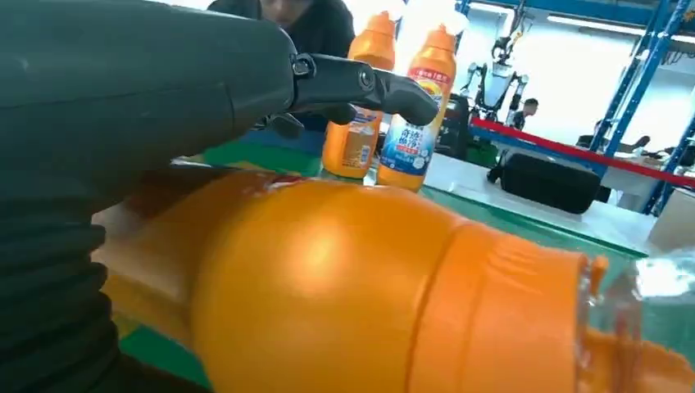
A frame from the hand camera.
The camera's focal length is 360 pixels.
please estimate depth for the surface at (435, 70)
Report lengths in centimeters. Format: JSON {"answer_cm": 52.4}
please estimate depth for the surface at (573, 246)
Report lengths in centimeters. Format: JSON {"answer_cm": 54.7}
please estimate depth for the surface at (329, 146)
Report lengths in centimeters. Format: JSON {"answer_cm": 58.1}
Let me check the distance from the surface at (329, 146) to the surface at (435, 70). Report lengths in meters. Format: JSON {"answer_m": 0.201}
